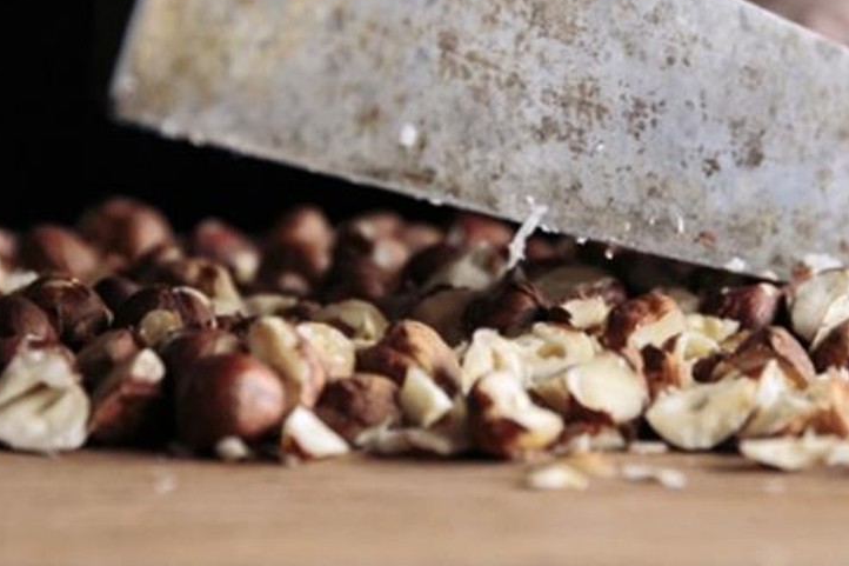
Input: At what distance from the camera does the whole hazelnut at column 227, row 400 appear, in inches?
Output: 17 inches.
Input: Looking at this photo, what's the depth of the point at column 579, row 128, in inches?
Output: Roughly 18 inches.
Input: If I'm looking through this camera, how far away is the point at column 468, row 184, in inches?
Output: Its depth is about 18 inches.
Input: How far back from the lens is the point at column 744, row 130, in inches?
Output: Somewhere near 19 inches.
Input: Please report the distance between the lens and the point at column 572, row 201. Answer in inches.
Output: Approximately 18 inches.
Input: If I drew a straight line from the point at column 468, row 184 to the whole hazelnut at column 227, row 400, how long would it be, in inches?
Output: 2 inches or so.
